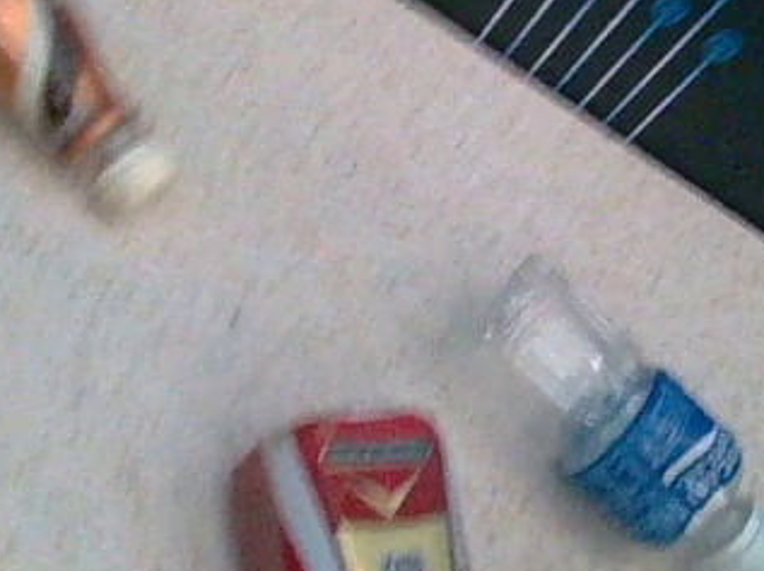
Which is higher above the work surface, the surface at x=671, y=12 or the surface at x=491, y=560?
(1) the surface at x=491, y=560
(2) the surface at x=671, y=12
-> 2
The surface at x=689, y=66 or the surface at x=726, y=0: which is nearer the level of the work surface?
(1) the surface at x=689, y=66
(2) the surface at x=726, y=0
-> 1
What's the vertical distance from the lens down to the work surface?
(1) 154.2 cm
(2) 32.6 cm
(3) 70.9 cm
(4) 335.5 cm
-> 2
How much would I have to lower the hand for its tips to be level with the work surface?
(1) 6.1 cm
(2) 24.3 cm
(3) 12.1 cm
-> 2
